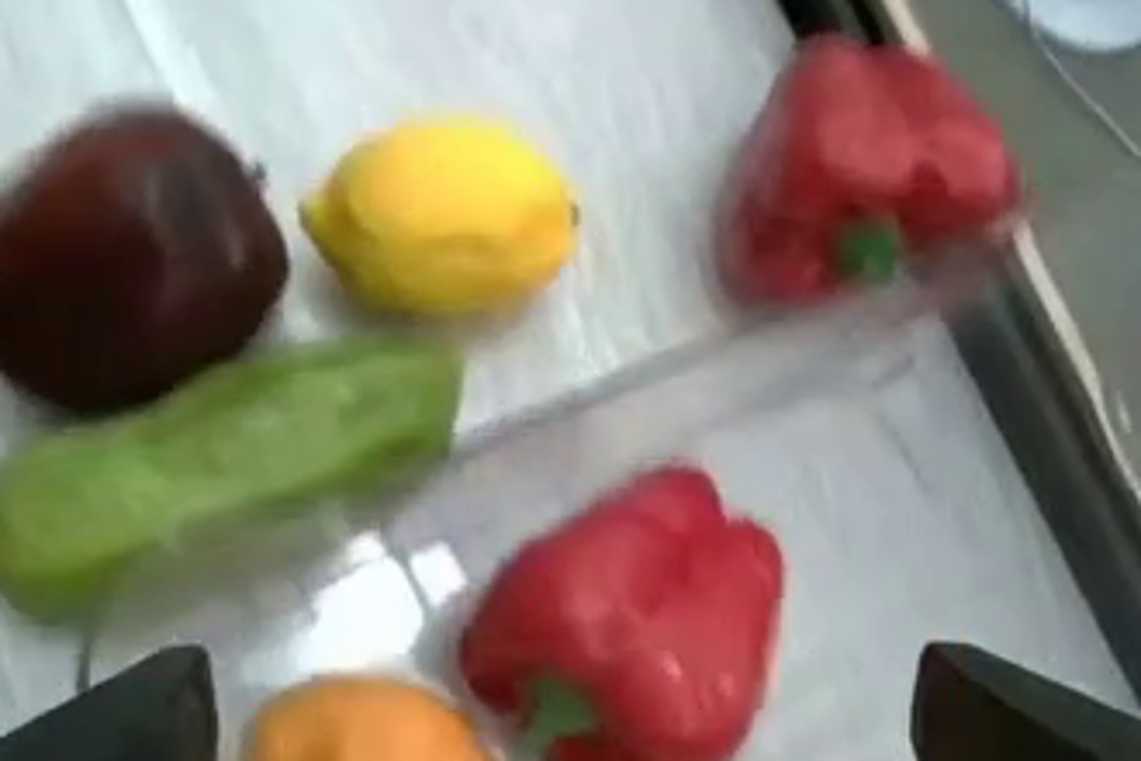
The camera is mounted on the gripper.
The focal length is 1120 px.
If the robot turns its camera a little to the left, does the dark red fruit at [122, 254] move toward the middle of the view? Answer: yes
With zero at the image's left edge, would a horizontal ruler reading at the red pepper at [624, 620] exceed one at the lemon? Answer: yes
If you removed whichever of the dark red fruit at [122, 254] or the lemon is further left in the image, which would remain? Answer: the lemon
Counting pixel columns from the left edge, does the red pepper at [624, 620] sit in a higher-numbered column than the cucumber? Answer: yes
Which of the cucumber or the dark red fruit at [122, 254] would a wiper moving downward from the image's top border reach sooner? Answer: the dark red fruit
